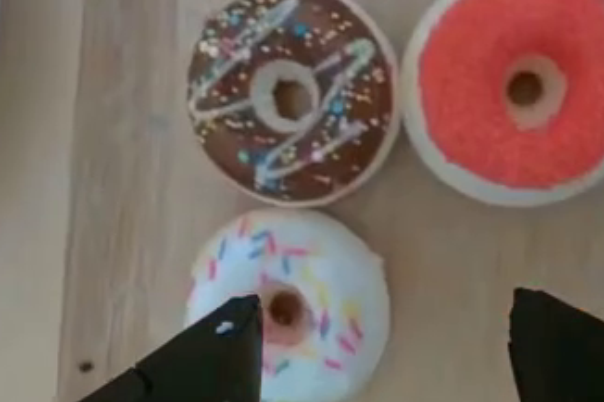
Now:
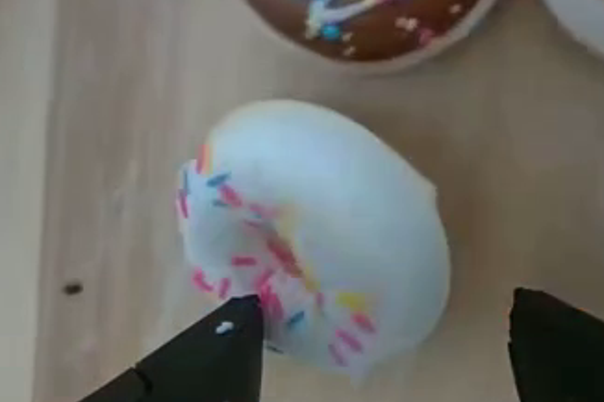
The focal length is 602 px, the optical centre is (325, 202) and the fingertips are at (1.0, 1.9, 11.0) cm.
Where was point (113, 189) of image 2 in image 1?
[118, 288]
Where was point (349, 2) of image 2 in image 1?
[283, 166]
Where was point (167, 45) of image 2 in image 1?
[156, 182]
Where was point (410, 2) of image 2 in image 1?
[324, 165]
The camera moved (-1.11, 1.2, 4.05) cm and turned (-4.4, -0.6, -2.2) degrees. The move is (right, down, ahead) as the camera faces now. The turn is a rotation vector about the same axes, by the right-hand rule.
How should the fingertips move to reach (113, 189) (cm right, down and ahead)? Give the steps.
In image 1: (118, 288)
Lens distortion: small
Without the rotation = (118, 288) rotated by (4.4, 0.6, 2.2) degrees = (124, 233)
Disparity in y = 233 - 189 = 44 px
Pixels from centre = 233 - 202 = 31 px
Depth = (focal length · move down - pixels from centre · move ahead) / disparity = (602 · 1.2 - 31 · 4.05) / 44 = (722.4 - 125.55) / 44 = 596.85 / 44 = 13.6 cm
Right of the camera = (x - centre x) · depth / focal length = (113 - 325) · 13.6 / 602 = -4.8 cm
Down from the camera = (y - centre y) · depth / focal length = (189 - 202) · 13.6 / 602 = -0.3 cm
From the fingertips = (right, down, depth) - fingertips = (-4.8, -0.3, 13.6) - (1.0, 1.9, 11.0) = (-5.8, -2.2, 2.6) cm
Would the fingertips close on that exact spot? no
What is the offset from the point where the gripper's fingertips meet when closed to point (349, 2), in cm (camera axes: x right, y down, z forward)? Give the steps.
In image 1: (283, 166)
Lens distortion: small
Without the rotation = (283, 166) rotated by (4.4, 0.6, 2.2) degrees = (291, 118)
Disparity in y = 118 - 2 = 116 px
Pixels from centre = 118 - 202 = -84 px
Depth = (focal length · move down - pixels from centre · move ahead) / disparity = (602 · 1.2 - (-84) · 4.05) / 116 = (722.4 - (-340.2)) / 116 = 1062.6 / 116 = 9.2 cm
Right of the camera = (x - centre x) · depth / focal length = (349 - 325) · 9.2 / 602 = 0.4 cm
Down from the camera = (y - centre y) · depth / focal length = (2 - 202) · 9.2 / 602 = -3.1 cm
From the fingertips = (right, down, depth) - fingertips = (0.4, -3.1, 9.2) - (1.0, 1.9, 11.0) = (-0.6, -5.0, -1.8) cm
Would the fingertips close on that exact spot? no
